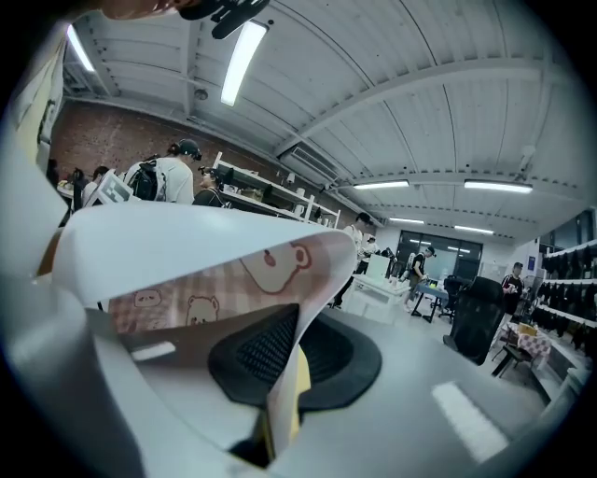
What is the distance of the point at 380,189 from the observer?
3555mm

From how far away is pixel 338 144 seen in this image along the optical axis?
2298 mm

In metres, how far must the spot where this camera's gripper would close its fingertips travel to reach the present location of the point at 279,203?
3.341

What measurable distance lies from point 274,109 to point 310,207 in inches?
77.79

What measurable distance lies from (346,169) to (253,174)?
2148 millimetres

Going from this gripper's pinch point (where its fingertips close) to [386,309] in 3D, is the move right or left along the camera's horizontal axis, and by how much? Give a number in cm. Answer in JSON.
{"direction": "right", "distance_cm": 92.5}

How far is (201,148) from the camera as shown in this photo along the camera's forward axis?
213.2 centimetres

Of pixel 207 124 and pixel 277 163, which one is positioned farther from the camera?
pixel 277 163

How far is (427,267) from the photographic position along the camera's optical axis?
151.43 inches

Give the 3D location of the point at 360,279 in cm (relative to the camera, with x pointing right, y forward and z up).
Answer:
(72.4, 159.1, -52.5)

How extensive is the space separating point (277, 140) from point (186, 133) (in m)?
1.855

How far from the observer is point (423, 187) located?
100.07 inches

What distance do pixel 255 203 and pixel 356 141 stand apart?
2.058 m

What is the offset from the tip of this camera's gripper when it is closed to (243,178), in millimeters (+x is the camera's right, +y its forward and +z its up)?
(-1036, 2271, 1110)

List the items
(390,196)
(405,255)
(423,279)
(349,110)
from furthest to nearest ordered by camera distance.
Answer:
(405,255) → (390,196) → (423,279) → (349,110)

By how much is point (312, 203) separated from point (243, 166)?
1667 millimetres

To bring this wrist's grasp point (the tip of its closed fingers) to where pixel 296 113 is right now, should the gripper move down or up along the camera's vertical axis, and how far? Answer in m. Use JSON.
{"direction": "up", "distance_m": 1.961}

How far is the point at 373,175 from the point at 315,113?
200.8 cm

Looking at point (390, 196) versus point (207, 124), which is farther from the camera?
point (390, 196)

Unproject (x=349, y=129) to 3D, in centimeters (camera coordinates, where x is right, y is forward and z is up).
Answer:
(76.3, 183.7, 168.2)

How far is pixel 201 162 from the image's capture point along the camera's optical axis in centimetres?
221.0

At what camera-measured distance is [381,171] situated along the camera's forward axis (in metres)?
2.685

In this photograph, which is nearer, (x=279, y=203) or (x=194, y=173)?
(x=194, y=173)

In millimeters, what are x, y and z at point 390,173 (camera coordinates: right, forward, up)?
(1949, 2612, 1374)

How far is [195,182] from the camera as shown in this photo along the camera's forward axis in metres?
2.226

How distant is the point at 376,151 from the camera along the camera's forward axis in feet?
7.029

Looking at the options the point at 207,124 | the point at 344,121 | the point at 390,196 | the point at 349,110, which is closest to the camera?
the point at 349,110
